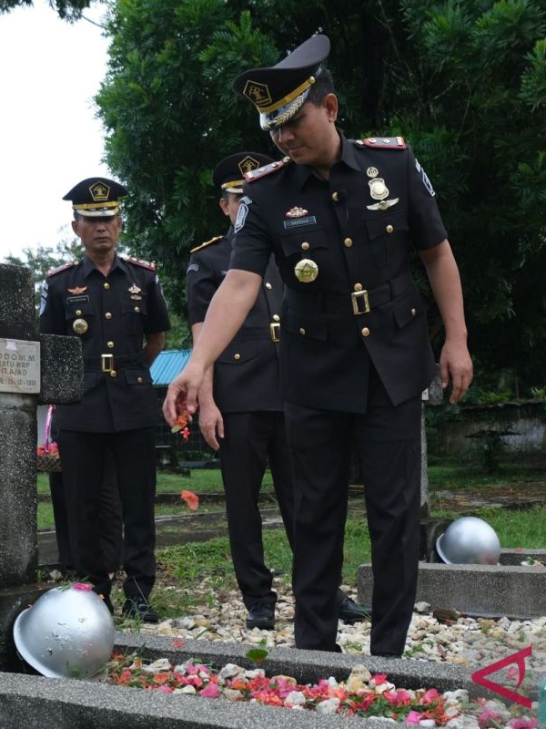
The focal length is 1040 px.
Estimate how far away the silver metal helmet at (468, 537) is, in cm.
552.3
